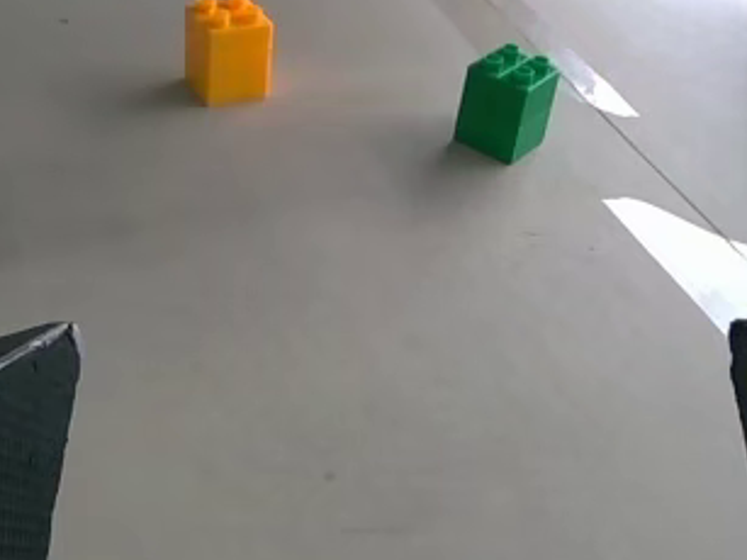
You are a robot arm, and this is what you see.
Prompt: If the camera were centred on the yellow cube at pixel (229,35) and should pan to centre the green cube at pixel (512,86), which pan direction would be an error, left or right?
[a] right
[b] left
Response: b

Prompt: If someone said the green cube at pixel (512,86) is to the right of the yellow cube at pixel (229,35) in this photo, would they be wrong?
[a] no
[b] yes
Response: a

